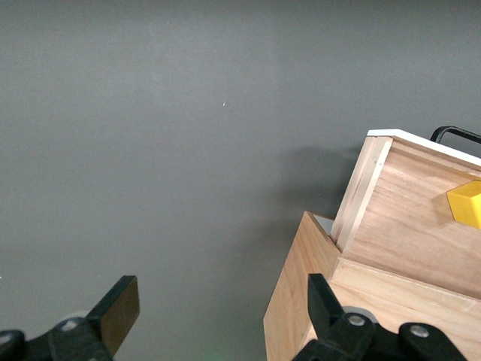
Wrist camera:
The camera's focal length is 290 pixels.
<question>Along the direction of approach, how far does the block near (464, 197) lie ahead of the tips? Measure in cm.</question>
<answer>~23.9 cm</answer>
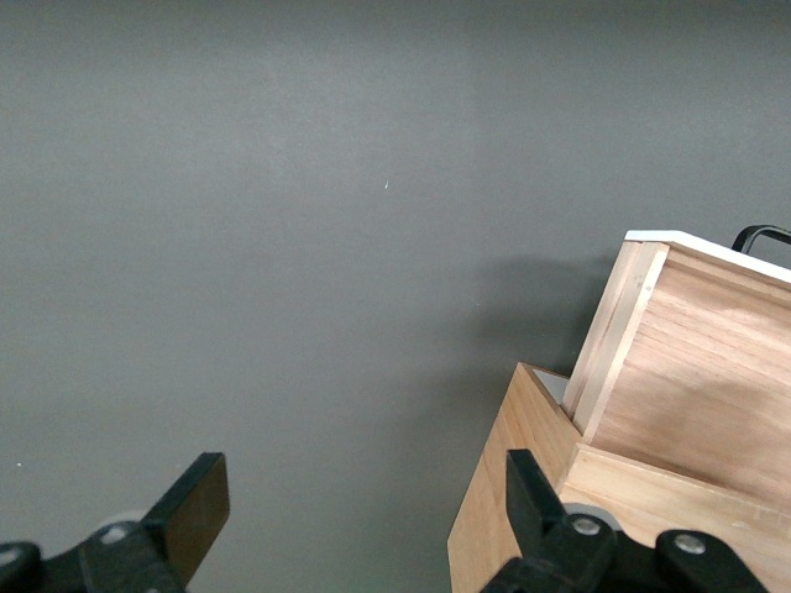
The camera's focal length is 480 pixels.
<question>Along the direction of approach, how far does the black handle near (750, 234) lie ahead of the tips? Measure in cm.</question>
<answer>~23.3 cm</answer>
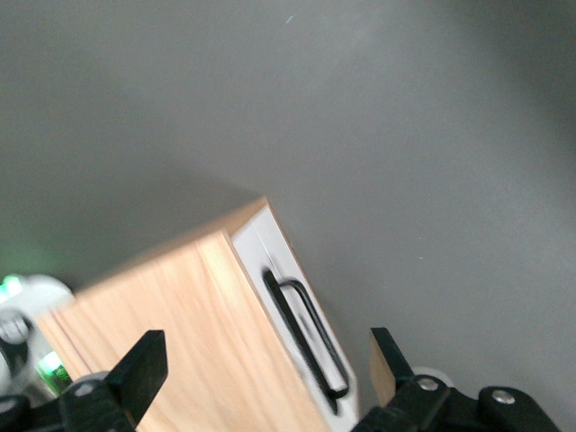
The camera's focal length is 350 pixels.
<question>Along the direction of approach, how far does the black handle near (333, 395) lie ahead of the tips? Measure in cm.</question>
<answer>~25.1 cm</answer>
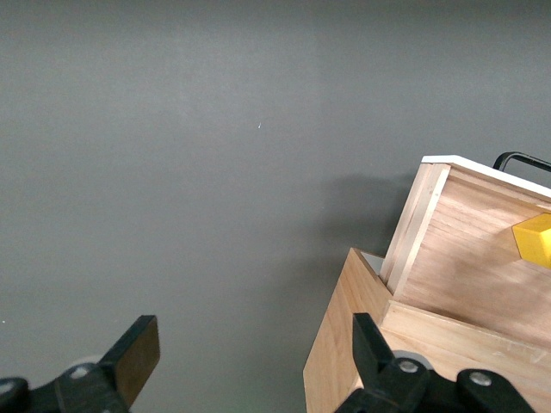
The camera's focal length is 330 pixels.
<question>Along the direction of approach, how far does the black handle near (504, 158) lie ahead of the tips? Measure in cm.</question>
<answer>~24.5 cm</answer>
